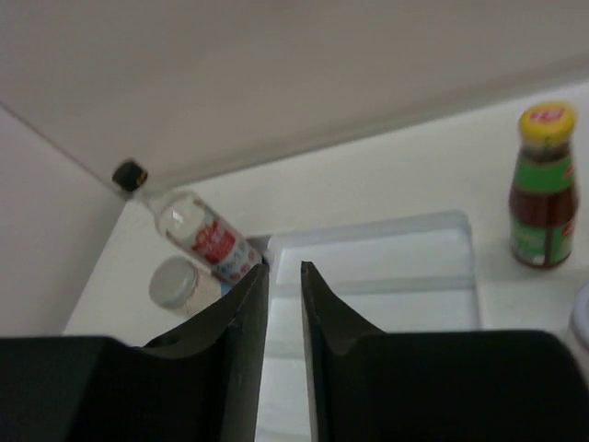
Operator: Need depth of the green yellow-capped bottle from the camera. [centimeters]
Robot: 27.0
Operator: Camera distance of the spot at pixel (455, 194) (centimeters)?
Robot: 46.3
